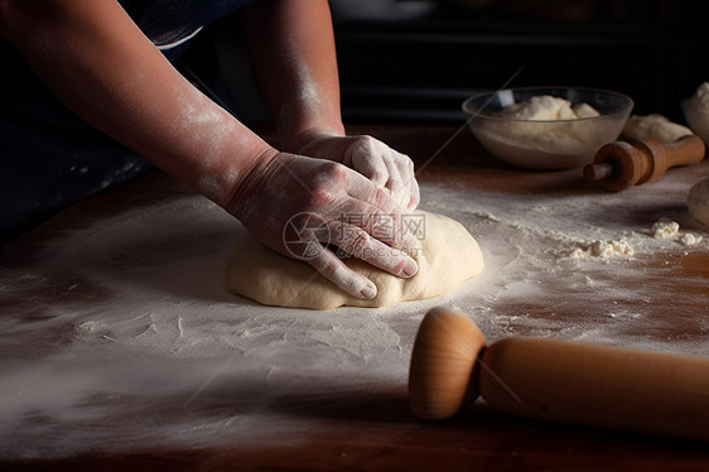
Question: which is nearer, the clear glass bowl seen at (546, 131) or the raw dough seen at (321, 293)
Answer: The raw dough, by the look of it.

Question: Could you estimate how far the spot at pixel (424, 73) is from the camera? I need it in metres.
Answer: It's 1.693 metres away.

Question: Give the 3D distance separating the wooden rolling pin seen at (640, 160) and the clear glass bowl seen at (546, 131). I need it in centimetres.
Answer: Estimated: 11.8 centimetres.

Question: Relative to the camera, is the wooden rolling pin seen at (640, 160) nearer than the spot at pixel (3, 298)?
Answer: No

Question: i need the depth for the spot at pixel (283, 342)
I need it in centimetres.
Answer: About 92.3 centimetres.

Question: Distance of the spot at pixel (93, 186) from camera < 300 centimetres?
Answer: Yes

